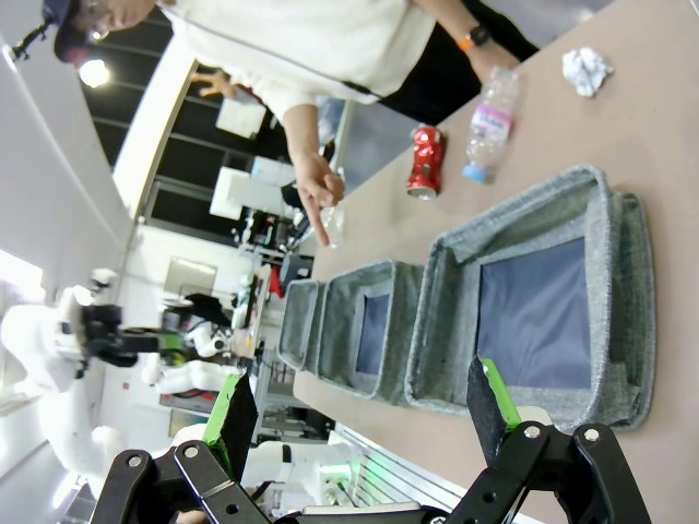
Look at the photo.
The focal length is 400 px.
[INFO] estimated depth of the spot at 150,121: 4.328 meters
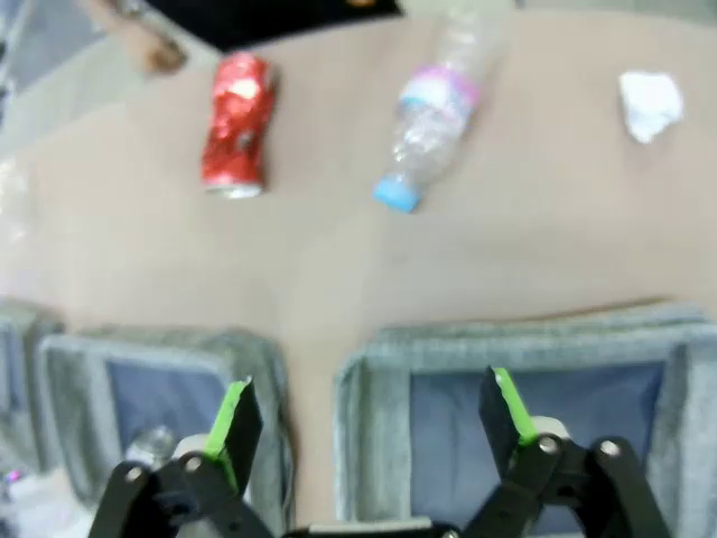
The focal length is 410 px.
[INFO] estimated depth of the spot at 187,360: 0.293 meters
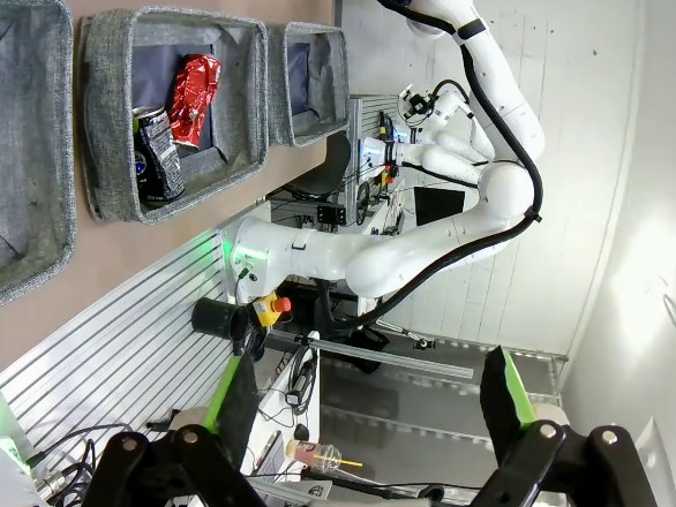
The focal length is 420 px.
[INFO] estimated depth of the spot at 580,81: 2.738 meters
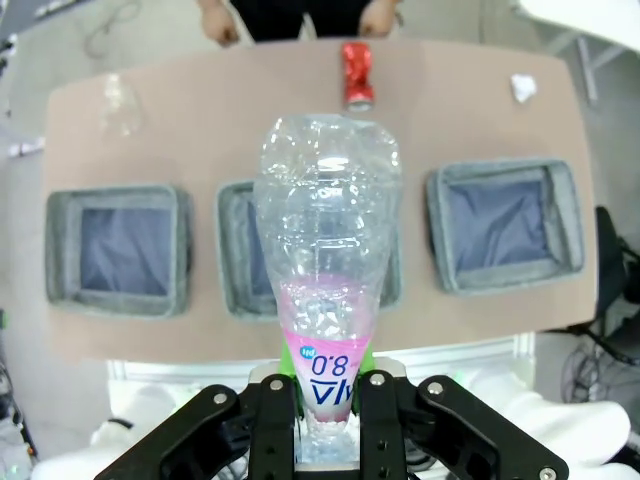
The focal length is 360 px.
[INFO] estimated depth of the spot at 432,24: 1.511 meters
